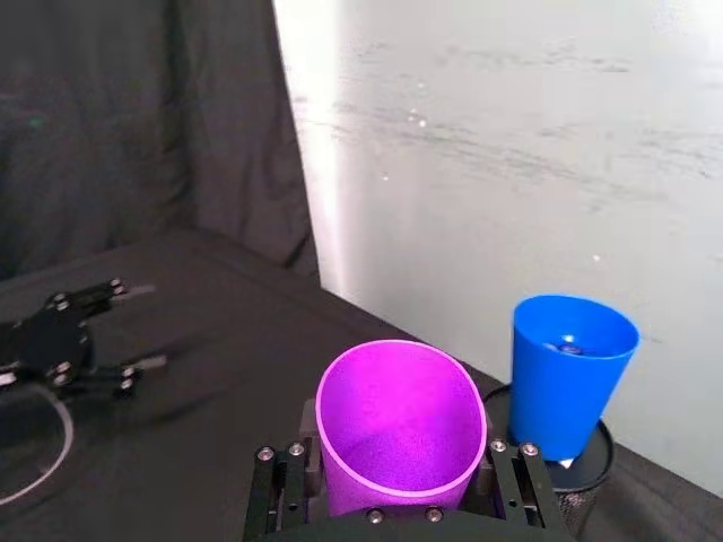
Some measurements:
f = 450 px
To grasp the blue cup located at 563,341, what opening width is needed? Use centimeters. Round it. Best guess: 5 centimeters.
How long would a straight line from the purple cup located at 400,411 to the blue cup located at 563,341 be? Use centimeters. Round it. My estimate is 15 centimeters.
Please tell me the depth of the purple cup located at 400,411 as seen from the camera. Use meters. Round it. Estimated at 0.17 meters.
